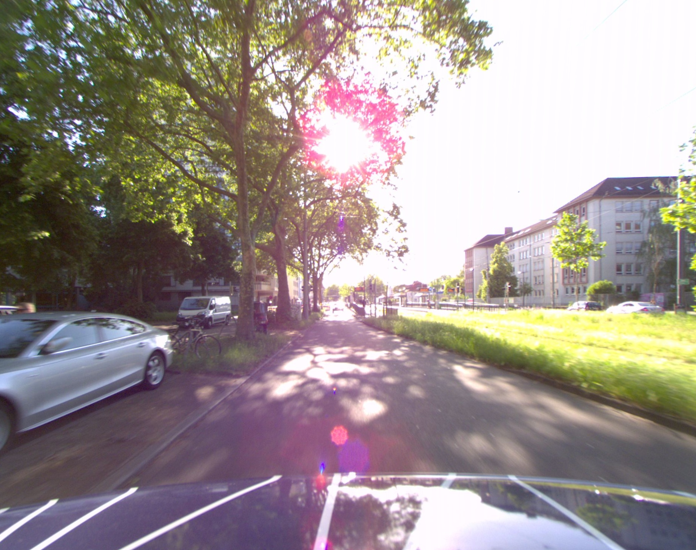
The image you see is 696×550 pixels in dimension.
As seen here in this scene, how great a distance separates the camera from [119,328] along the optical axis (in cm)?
513

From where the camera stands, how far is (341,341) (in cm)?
1380

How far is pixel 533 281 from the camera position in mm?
80806

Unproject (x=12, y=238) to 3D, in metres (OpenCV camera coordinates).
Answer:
(-13.97, -1.48, 13.95)

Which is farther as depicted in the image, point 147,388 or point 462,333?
point 462,333

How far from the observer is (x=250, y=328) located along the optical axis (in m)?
11.4

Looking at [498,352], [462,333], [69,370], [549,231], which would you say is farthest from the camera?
[549,231]

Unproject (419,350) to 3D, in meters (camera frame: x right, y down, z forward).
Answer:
(2.26, 2.43, 10.67)

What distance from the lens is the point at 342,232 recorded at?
41.9 meters

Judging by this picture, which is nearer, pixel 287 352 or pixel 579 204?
pixel 287 352

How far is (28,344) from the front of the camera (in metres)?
3.85

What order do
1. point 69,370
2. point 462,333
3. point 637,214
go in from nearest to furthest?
point 69,370 < point 462,333 < point 637,214

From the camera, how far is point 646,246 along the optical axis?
178 feet

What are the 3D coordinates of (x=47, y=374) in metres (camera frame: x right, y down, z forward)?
(-3.31, 1.10, 3.57)

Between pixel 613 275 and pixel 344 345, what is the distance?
191ft

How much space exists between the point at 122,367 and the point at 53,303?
48275 millimetres

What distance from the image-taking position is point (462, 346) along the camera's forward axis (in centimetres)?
1005

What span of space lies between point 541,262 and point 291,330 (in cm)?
7638

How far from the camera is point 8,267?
18.1 m

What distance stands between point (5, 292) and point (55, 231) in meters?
4.12

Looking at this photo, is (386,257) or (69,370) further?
(386,257)

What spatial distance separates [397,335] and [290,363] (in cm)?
703

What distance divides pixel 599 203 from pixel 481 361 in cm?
5976
